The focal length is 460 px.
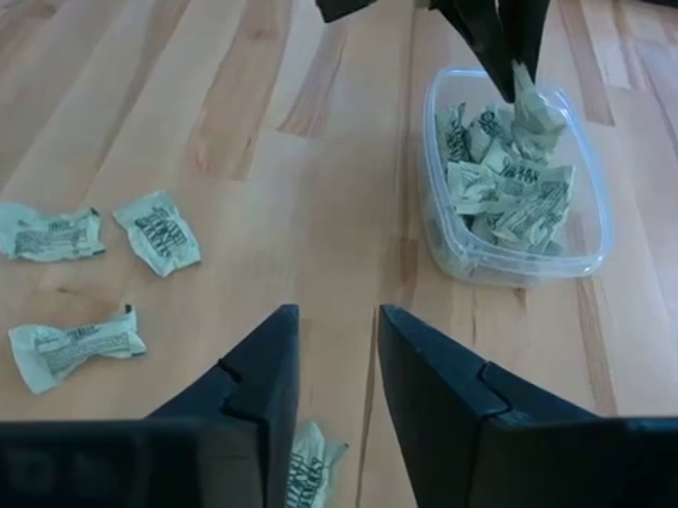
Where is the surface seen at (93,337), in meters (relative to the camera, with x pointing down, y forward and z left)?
(0.039, 0.202, 0.113)

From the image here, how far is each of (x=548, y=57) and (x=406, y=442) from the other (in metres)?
0.412

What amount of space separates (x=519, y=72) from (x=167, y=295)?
0.224 m

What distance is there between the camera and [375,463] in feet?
0.690

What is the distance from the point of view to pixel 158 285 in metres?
0.234

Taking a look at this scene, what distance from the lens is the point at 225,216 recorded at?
263 mm

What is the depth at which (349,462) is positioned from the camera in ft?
0.684

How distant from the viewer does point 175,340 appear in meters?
0.221

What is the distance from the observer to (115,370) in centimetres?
20.8

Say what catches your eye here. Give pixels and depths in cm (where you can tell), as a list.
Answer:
- shallow clear tub [579,247]
- packet [315,466]: 19.8 cm

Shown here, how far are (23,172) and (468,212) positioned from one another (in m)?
0.254

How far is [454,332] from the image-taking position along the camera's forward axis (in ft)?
0.827

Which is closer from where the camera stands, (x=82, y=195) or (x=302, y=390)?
(x=302, y=390)

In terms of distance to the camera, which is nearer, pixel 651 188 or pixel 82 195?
pixel 82 195

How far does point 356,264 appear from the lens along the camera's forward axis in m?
0.263

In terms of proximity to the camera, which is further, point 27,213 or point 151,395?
point 27,213

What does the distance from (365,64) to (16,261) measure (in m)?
0.275

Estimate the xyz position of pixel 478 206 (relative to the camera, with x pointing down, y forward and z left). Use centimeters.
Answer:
(-2.5, 25.0, -7.3)
